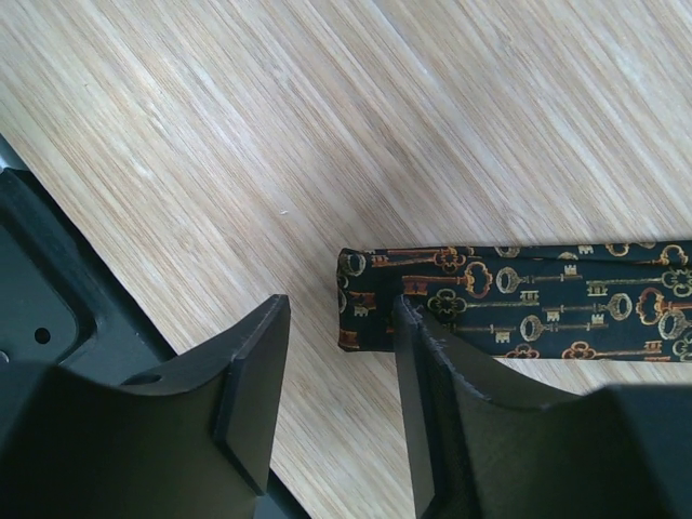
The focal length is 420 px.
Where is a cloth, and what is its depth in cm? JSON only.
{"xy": [613, 302], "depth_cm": 14.4}
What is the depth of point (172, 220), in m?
0.16
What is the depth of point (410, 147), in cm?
15.1
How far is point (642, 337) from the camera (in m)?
0.14
